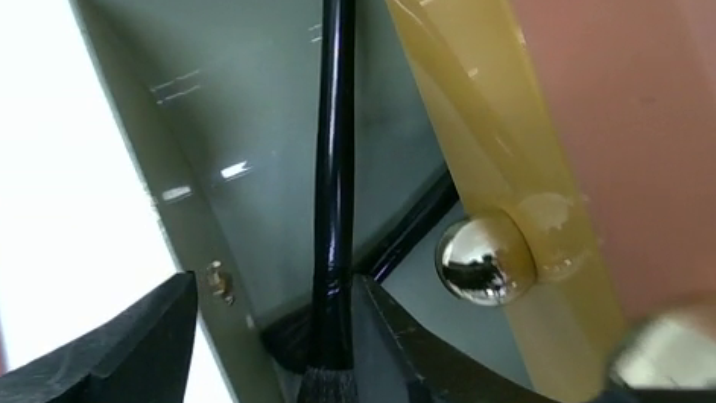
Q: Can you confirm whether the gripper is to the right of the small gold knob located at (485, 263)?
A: no
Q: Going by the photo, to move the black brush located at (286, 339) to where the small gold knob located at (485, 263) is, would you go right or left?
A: right
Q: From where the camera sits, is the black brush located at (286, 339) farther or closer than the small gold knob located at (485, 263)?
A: farther
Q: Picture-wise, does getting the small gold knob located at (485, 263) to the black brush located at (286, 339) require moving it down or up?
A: down
